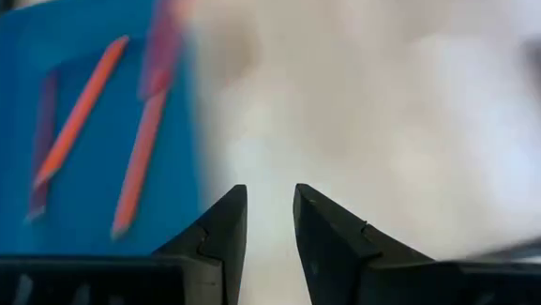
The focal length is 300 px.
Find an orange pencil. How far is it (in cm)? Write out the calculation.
Location: (96, 83)
Opposite edges: (41, 184), (121, 37)
Apparent size = √((121 − 41)² + (184 − 37)²) = 167 px
Actual size ≈ 17.2 cm
Distance = focal length × actual size ÷ apparent size = 300 × 17.2 ÷ 167 = 30.9 cm
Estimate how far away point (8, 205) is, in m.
0.268
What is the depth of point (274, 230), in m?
0.243
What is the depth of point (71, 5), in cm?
29.0
